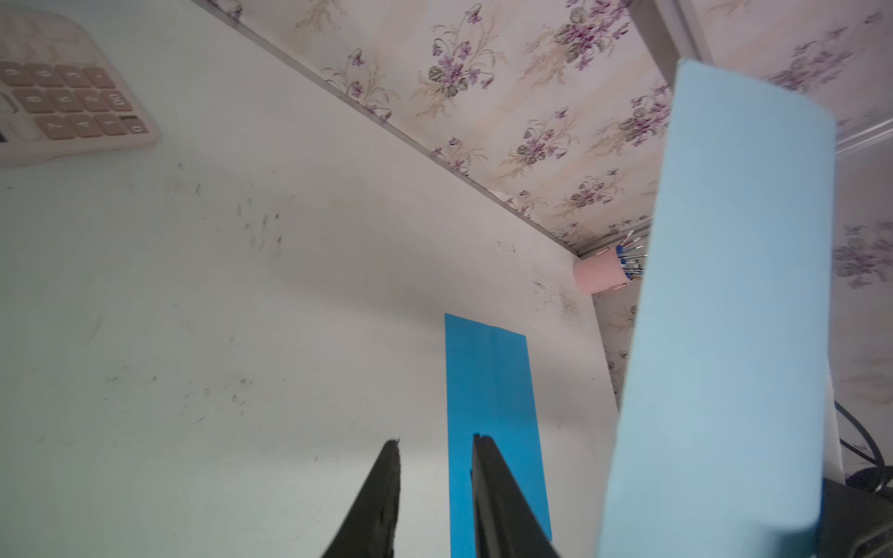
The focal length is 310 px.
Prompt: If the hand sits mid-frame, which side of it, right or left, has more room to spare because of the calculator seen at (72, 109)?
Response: Right.

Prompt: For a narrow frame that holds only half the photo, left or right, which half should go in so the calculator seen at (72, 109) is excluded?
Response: Right.

